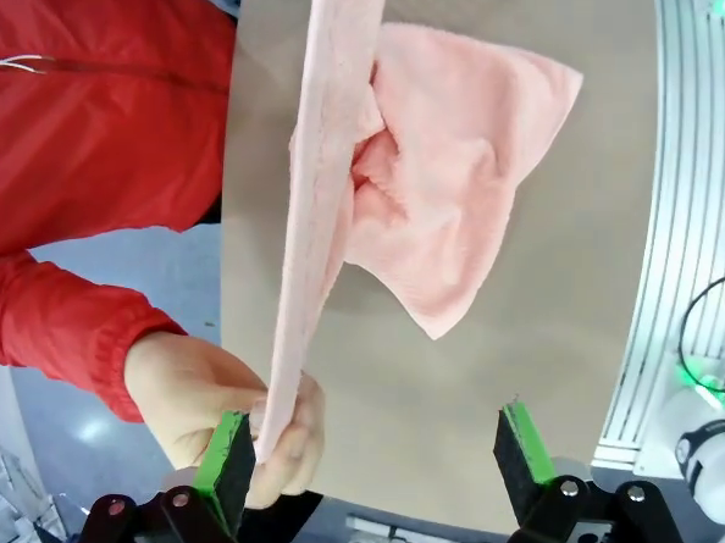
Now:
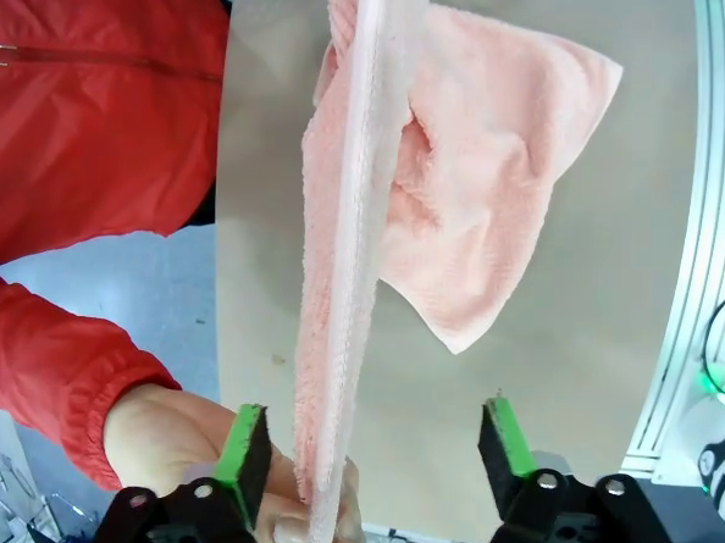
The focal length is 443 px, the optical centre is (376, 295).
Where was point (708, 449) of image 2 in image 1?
[684, 438]
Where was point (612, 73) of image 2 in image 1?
[573, 81]
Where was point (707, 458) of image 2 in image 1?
[683, 446]
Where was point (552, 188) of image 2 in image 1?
[516, 187]
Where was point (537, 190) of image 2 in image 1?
[502, 189]
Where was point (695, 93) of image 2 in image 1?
[654, 96]
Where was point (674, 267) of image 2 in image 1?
[636, 258]
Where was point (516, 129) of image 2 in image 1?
[485, 135]
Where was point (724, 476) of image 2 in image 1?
[698, 462]
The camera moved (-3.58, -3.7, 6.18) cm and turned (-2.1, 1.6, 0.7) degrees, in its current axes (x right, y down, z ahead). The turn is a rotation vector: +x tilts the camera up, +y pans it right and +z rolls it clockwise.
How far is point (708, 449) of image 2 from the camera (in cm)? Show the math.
Same point in image 1: (684, 438)
Lens distortion: too large to triangulate
Depth ≈ 50.6 cm
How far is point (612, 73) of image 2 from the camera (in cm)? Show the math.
Same point in image 1: (573, 81)
Lens distortion: too large to triangulate
Depth ≈ 39.4 cm
